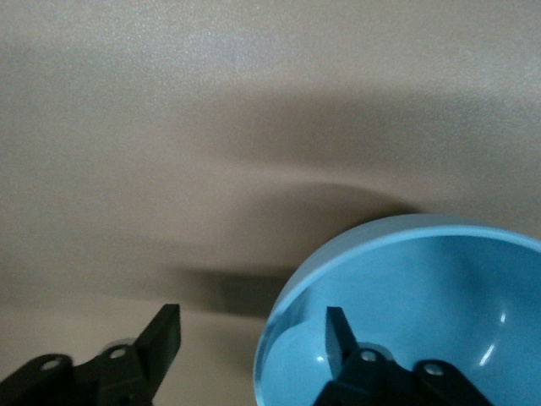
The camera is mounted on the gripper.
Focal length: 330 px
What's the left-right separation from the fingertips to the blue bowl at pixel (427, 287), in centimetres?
Maybe 9.0 cm right.
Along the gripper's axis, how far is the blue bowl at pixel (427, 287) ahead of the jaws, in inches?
The blue bowl at pixel (427, 287): 0.2 in.
